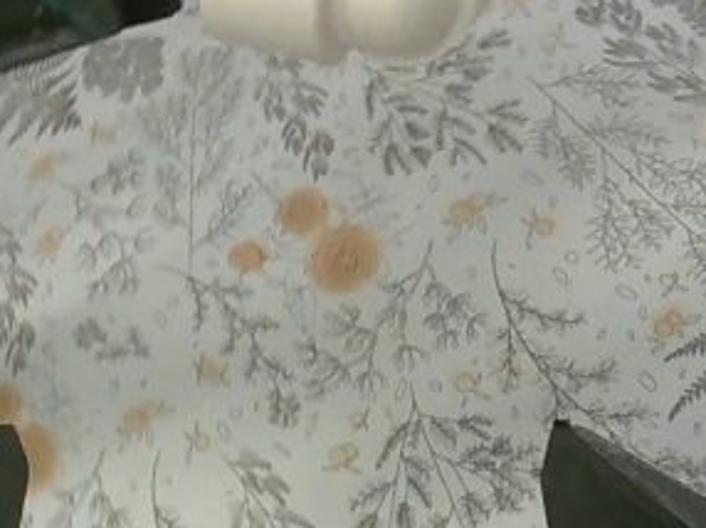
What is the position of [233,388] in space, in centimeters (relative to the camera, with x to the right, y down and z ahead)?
(-6.2, 6.5, 49.3)

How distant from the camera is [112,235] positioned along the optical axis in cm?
56.2

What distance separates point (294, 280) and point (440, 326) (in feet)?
0.277

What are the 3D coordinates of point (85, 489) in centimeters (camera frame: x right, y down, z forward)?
(-14.0, 11.8, 48.9)

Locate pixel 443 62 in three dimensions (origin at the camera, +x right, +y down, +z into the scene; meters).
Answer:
(0.049, -0.111, 0.555)

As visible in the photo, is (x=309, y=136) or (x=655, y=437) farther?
(x=309, y=136)

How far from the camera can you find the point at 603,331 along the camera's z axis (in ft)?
1.495

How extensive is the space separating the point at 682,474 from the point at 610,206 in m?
0.138

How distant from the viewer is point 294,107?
1.868 ft

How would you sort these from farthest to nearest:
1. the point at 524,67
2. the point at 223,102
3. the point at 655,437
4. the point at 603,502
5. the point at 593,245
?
the point at 223,102
the point at 524,67
the point at 593,245
the point at 655,437
the point at 603,502

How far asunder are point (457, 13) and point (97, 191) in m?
0.412

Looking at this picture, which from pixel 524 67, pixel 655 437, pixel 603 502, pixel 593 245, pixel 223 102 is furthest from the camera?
pixel 223 102

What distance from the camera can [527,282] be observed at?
478 mm

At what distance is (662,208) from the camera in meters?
0.477

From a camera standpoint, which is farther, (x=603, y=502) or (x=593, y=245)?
(x=593, y=245)

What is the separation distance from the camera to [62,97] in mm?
626

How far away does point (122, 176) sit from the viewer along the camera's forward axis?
58.1cm

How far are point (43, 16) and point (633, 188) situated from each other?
331 millimetres

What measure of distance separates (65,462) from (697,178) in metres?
0.351

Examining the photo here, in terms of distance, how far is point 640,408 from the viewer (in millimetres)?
434

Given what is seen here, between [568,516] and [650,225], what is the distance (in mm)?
362

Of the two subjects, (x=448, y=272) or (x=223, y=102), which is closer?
(x=448, y=272)

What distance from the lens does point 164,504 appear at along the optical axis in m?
0.473
